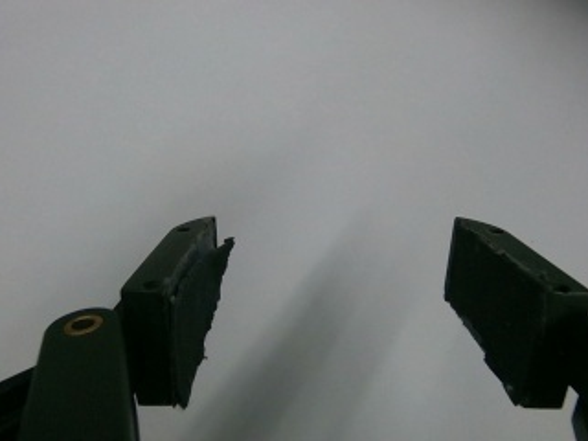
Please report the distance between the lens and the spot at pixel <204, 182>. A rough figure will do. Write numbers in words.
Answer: Eighteen centimetres.
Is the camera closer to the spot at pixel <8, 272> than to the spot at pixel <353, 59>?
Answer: Yes.
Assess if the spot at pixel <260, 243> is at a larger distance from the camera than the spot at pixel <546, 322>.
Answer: Yes.
